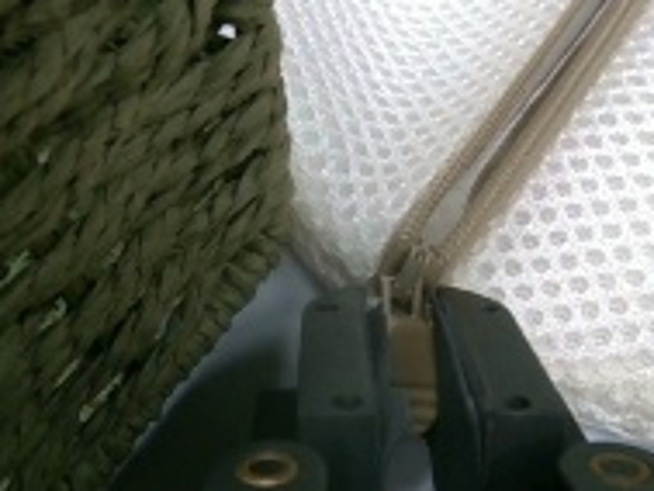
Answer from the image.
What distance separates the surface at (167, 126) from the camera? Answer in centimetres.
I'd say 8.0 centimetres.
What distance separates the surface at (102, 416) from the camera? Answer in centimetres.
I'd say 9.4 centimetres.
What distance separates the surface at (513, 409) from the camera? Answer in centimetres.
I'd say 7.6 centimetres.
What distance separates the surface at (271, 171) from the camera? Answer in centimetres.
I'd say 10.2 centimetres.
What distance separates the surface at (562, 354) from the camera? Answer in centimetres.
I'd say 9.6 centimetres.
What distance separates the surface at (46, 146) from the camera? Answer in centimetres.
I'd say 6.6 centimetres.
